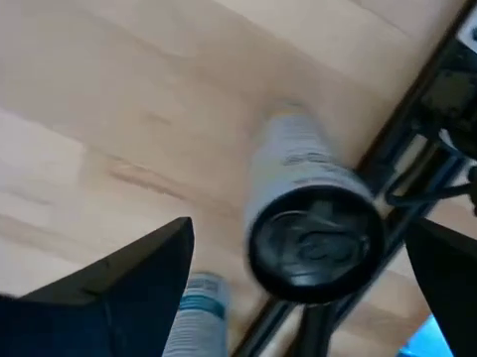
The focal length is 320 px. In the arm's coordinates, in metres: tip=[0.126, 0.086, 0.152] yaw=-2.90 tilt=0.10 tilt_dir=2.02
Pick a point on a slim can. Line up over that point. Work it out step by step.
Slim can: at (311, 214)
Where the gripper would land: (303, 217)
Gap right in the picture ≈ 0.003 m
Gap up in the picture ≈ 0.001 m
Picture right, in the arm's axes = (cos(yaw), sin(yaw)) = (cos(-2.90), sin(-2.90)) = (-0.971, -0.239)
Picture up, in the arm's axes = (-sin(yaw), cos(yaw)) = (0.239, -0.971)
Move = gap right × picture right + gap up × picture up = 0.003 × (-0.971, -0.239) + 0.001 × (0.239, -0.971) = (-0.003, -0.002) m
Target = tip + move = (0.126, 0.086) + (-0.003, -0.002) = (0.123, 0.084) m
Distance to move = √((-0.003)² + (-0.002)²) = 0.004 m
Lined up before the move (within 0.02 m)? 0.004 < 0.02, so yes
